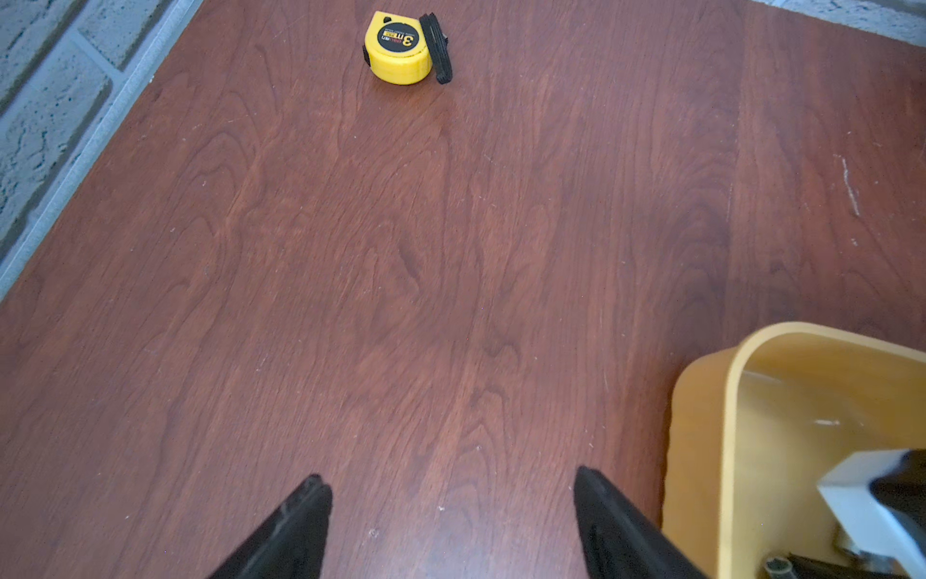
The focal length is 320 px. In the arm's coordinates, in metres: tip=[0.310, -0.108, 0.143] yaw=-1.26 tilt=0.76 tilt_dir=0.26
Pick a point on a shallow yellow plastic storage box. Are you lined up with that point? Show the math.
Shallow yellow plastic storage box: pixel (815, 392)
Where the gripper would land if lowered straight down: (449, 429)
Error right in the picture ≈ 0.266 m
Error up in the picture ≈ 0.022 m
Picture right, in the arm's axes = (cos(yaw), sin(yaw)) = (cos(-1.26), sin(-1.26)) = (0.306, -0.952)
Picture up, in the arm's axes = (-sin(yaw), cos(yaw)) = (0.952, 0.306)
Move = error right × picture right + error up × picture up = 0.266 × (0.306, -0.952) + 0.022 × (0.952, 0.306) = (0.102, -0.247) m
Goal = tip + move = (0.310, -0.108) + (0.102, -0.247) = (0.412, -0.355) m
Distance to move = √(0.102² + (-0.247)²) = 0.267 m
Lined up (within 0.02 m)? 0.267 ≥ 0.02, so no
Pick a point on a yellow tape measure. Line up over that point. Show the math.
Yellow tape measure: pixel (403, 43)
Where the gripper would land if lowered straight down: (449, 429)
Error right in the picture ≈ -0.041 m
Error up in the picture ≈ 0.293 m
Picture right, in the arm's axes = (cos(yaw), sin(yaw)) = (cos(-1.26), sin(-1.26)) = (0.306, -0.952)
Picture up, in the arm's axes = (-sin(yaw), cos(yaw)) = (0.952, 0.306)
Move = error right × picture right + error up × picture up = -0.041 × (0.306, -0.952) + 0.293 × (0.952, 0.306) = (0.266, 0.129) m
Goal = tip + move = (0.310, -0.108) + (0.266, 0.129) = (0.576, 0.021) m
Distance to move = √(0.266² + 0.129²) = 0.296 m
Lined up already (within 0.02 m)? 0.296 ≥ 0.02, so no
